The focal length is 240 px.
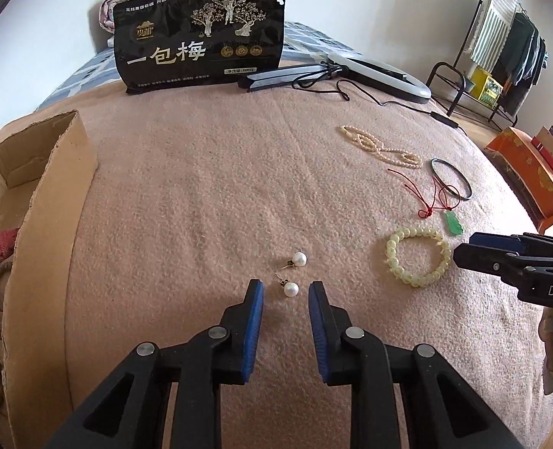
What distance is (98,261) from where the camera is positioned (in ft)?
0.417

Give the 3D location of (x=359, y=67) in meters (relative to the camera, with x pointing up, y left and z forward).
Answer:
(0.297, -0.155, 0.358)

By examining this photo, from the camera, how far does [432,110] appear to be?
37.6 centimetres

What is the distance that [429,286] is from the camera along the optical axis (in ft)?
0.477

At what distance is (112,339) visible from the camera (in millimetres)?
101

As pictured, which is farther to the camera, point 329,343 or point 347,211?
point 347,211

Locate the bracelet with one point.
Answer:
(417,257)

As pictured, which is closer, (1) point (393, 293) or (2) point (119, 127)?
(1) point (393, 293)

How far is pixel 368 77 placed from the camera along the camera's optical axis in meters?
0.355

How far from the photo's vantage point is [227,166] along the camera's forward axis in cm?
18.9

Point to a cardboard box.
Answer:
(52, 200)

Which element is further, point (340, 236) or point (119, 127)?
point (119, 127)

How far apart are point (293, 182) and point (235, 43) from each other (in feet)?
0.741

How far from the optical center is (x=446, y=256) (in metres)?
0.161

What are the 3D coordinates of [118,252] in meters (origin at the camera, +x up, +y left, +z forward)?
(-0.018, 0.106, 0.134)

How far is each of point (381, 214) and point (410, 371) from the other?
5.46 inches

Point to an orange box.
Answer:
(529, 176)

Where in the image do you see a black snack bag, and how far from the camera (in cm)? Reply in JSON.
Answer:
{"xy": [201, 38], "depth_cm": 23.1}

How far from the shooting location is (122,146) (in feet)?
0.637

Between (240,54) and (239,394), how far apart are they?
14.01 inches

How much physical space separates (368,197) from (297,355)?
0.446 ft
